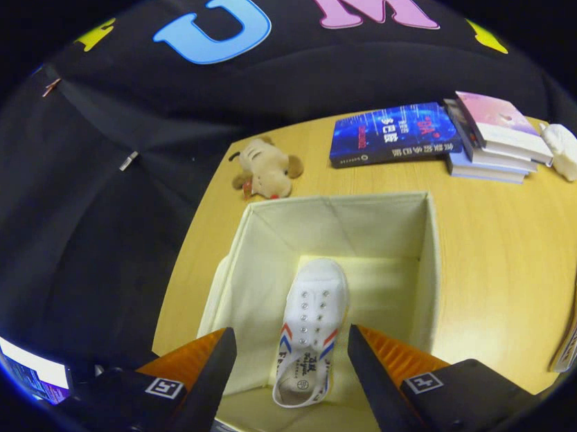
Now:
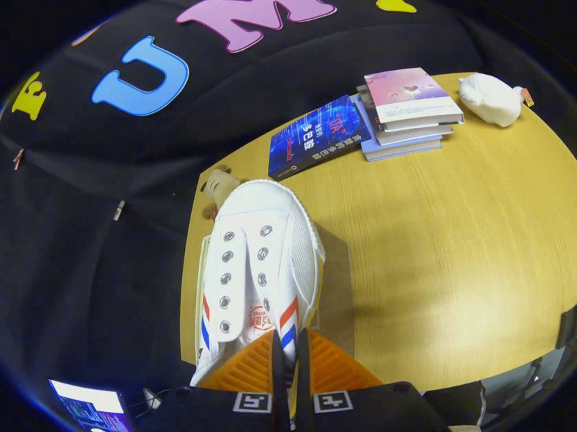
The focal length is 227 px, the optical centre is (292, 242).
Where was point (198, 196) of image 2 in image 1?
[224, 165]
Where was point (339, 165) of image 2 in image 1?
[416, 170]
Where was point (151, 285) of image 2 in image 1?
[137, 254]
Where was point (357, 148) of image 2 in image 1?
[442, 158]
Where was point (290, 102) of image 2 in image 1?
[361, 93]
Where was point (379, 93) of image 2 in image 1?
[476, 112]
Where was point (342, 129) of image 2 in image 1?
[435, 133]
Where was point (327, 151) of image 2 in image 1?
[412, 150]
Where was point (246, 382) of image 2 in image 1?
on the gripper
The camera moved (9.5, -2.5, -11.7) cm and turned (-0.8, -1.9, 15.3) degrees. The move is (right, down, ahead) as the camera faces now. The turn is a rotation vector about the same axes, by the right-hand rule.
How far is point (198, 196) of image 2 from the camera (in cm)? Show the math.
Same point in image 1: (224, 165)
Lens distortion: too large to triangulate
Depth ~ 87.5 cm
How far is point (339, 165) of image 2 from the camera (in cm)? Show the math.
Same point in image 1: (416, 170)
Lens distortion: too large to triangulate
Depth ~ 47.8 cm
